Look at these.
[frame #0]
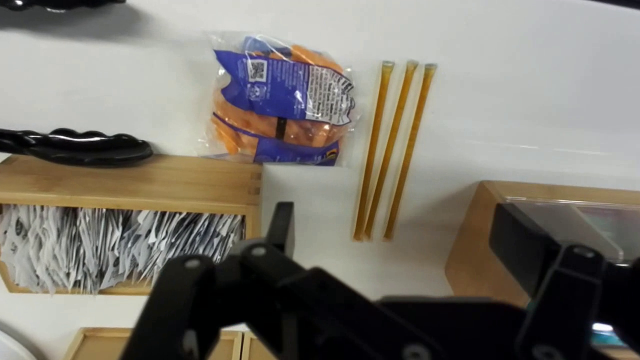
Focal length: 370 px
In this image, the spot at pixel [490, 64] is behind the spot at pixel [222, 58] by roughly 3.9 cm.
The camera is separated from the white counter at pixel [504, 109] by 28.4 cm.
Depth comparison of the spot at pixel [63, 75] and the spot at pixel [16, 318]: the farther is the spot at pixel [16, 318].
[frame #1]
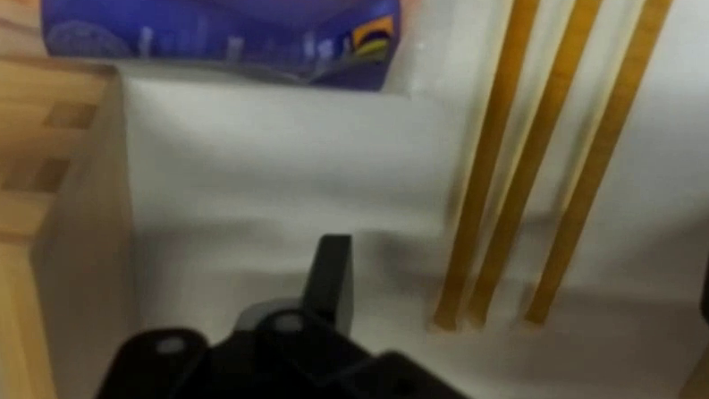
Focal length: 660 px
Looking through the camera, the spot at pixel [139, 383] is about 10.1 cm away.
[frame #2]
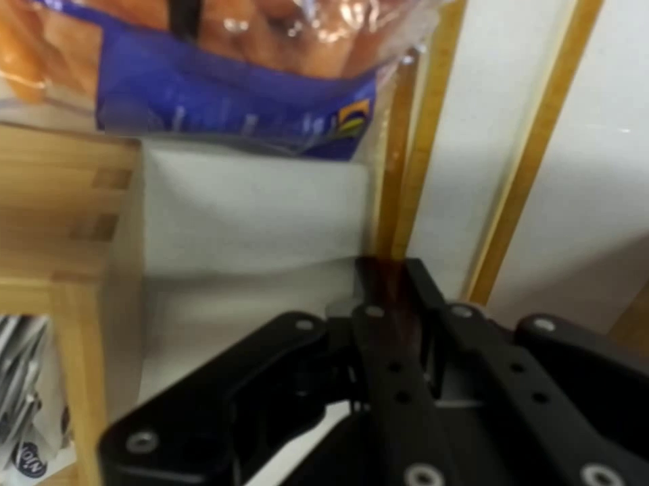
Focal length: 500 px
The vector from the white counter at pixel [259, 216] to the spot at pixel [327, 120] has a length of 4.7 cm.
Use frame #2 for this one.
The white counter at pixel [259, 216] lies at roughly 15.3 cm from the camera.
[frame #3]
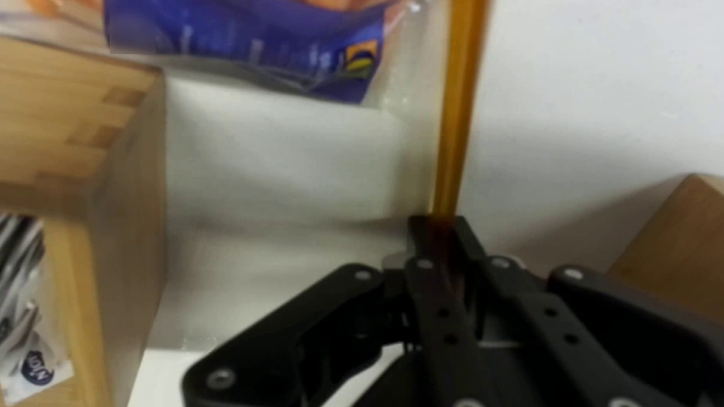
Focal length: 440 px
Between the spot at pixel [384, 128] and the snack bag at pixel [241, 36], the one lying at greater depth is the spot at pixel [384, 128].
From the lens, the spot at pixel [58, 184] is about 7.5 cm away.
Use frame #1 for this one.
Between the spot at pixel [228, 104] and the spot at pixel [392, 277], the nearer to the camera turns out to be the spot at pixel [228, 104].
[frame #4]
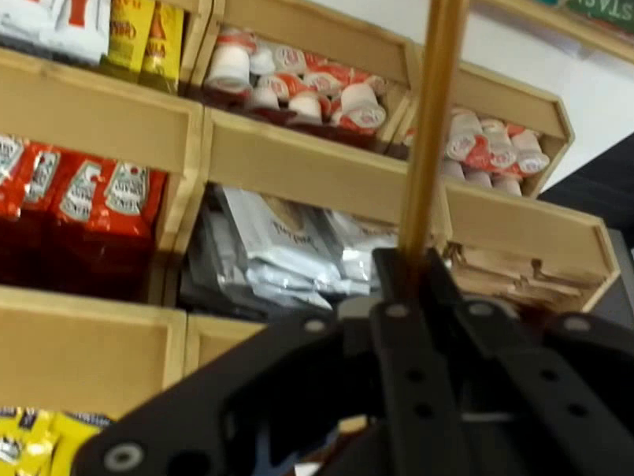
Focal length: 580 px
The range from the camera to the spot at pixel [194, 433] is 9.0 cm.
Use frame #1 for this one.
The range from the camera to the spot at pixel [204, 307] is 19.2 cm.
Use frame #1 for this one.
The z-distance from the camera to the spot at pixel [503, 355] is 21.3 cm.
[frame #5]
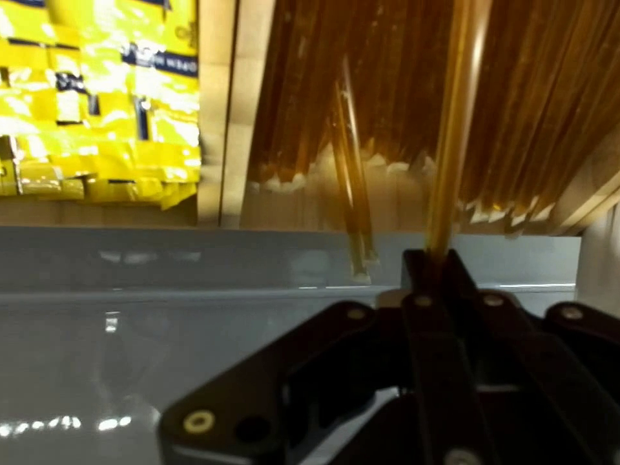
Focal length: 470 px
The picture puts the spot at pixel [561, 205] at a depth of 21.0 cm.
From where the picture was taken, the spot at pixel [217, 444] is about 8.3 cm away.
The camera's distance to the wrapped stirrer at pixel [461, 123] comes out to 12.2 cm.
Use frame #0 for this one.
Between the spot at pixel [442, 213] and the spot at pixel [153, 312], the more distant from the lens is the spot at pixel [442, 213].
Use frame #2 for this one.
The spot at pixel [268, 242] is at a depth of 15.9 cm.
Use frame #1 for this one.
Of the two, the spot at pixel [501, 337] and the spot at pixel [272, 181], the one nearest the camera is the spot at pixel [272, 181].
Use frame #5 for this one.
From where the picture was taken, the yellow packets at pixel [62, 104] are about 15.2 cm away.
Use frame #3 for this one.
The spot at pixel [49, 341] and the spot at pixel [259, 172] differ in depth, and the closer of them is the spot at pixel [49, 341].
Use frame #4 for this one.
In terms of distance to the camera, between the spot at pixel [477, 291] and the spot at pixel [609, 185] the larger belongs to the spot at pixel [609, 185].
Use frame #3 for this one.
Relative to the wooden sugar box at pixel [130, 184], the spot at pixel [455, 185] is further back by 5.2 cm.
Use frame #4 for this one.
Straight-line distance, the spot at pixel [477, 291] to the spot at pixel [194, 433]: 37.9 cm.
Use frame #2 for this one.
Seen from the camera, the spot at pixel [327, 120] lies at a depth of 11.5 cm.
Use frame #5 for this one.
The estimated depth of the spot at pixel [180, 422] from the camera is 8.5 cm.
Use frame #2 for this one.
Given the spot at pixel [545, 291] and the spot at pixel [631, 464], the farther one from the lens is the spot at pixel [545, 291].
